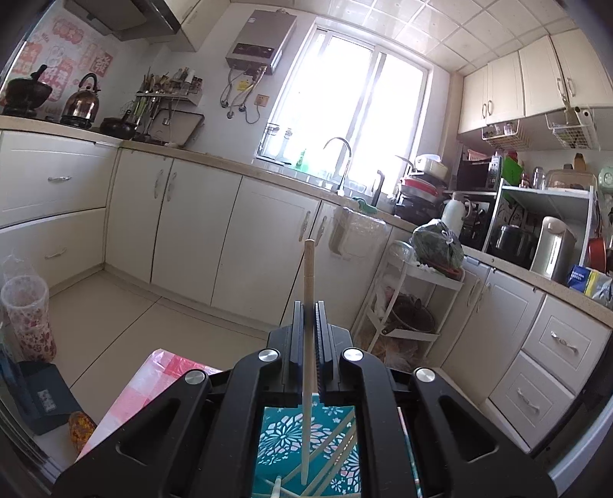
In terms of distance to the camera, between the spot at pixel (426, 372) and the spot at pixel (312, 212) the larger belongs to the spot at pixel (312, 212).
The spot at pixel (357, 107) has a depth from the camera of 151.5 cm.
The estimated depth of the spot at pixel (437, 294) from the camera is 110.5 cm.
